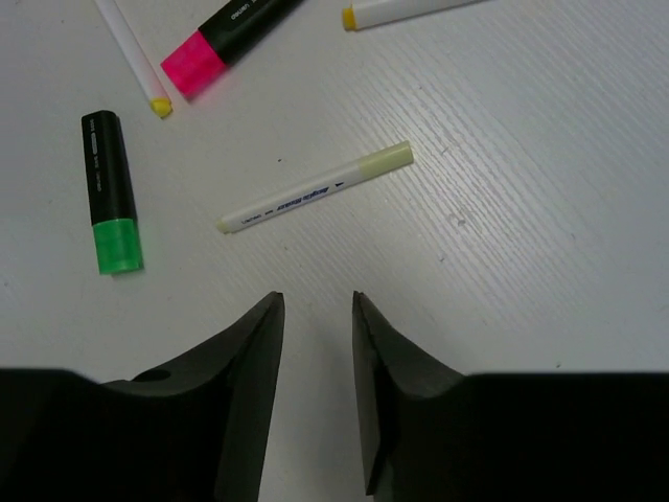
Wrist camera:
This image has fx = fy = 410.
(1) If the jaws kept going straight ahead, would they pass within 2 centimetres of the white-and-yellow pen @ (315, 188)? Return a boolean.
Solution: false
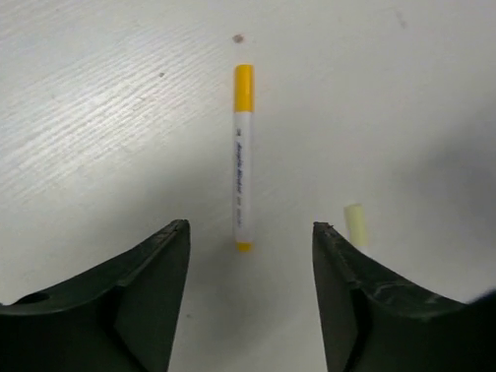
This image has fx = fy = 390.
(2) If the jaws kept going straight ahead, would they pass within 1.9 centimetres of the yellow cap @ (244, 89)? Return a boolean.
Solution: false
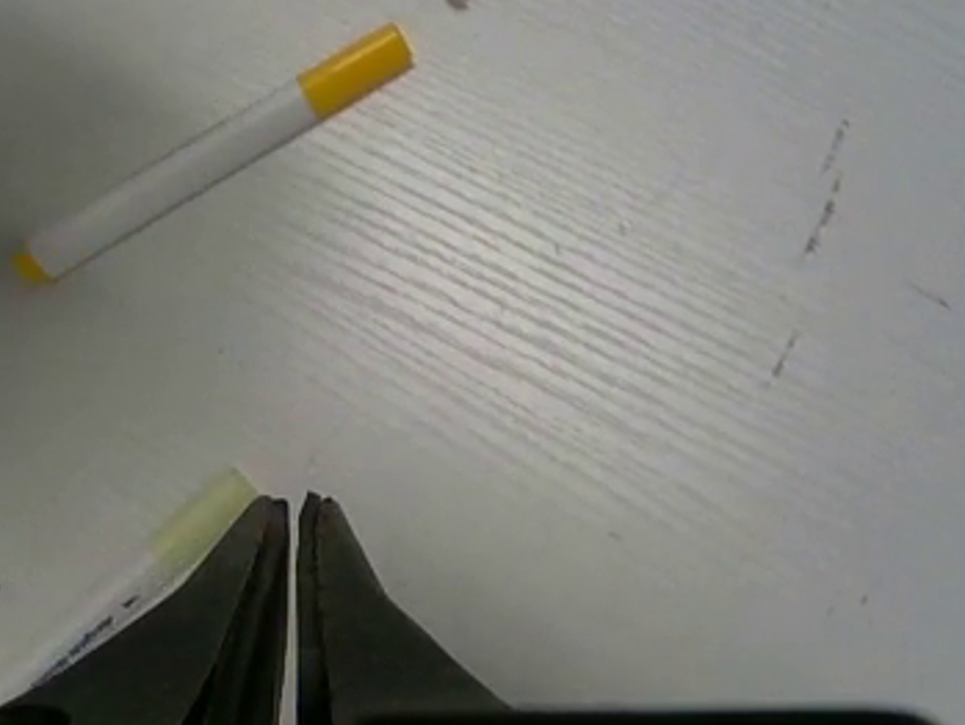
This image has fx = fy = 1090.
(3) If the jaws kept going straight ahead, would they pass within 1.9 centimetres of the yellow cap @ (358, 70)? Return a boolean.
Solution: false
